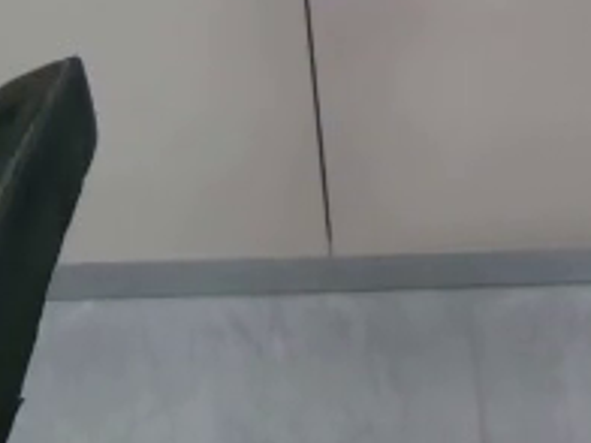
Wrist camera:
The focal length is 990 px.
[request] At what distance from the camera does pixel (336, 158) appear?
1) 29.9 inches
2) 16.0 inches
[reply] 1
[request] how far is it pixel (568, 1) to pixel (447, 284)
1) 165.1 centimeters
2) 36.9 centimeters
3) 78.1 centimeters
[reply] 2
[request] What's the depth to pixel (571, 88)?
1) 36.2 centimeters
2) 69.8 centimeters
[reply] 2
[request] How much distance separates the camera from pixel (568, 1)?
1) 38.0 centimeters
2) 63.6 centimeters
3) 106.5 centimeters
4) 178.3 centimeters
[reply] 2
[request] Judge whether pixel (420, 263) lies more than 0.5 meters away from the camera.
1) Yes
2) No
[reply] 1
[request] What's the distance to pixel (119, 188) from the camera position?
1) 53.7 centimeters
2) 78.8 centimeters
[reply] 2
